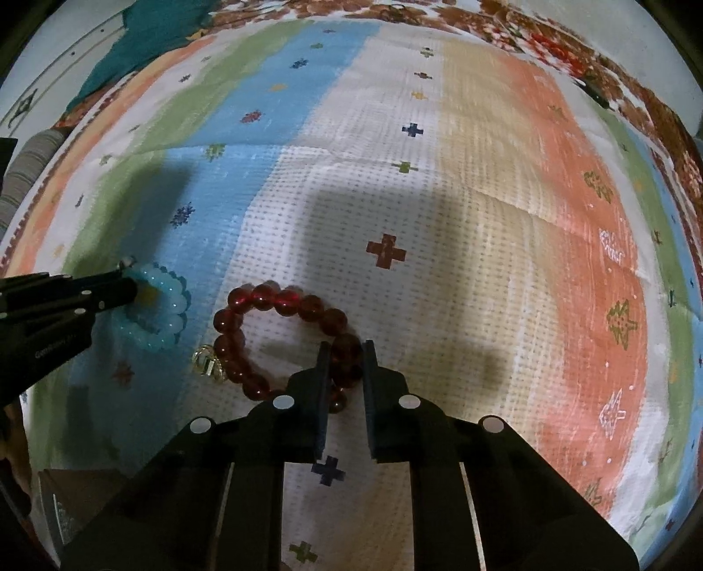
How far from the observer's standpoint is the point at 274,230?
14.6 cm

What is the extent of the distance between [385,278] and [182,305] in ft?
0.383

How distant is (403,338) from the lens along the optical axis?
0.410 feet

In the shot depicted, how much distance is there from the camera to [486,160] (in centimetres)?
16.4

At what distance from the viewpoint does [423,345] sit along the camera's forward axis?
0.406 ft

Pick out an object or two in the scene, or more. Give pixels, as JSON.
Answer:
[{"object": "red bead bracelet", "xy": [281, 303]}, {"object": "floral patterned fabric", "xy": [571, 48]}, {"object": "blue bracelet", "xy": [163, 308]}]

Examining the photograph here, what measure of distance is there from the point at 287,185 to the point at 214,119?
0.139m

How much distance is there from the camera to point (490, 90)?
8.22 inches

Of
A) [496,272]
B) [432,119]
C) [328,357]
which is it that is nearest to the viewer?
[328,357]

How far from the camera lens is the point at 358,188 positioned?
153 millimetres

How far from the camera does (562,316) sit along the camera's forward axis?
125mm

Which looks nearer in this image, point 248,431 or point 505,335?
point 248,431

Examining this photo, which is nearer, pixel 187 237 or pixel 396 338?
pixel 396 338

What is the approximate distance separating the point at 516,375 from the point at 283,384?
11.9 centimetres

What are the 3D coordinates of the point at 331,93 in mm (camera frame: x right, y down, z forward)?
(-17, -175, 199)

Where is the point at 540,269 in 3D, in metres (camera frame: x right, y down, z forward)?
(0.114, -0.010, 0.134)

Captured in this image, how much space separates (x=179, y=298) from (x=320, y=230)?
0.093m

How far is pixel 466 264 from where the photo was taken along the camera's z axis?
0.446 ft
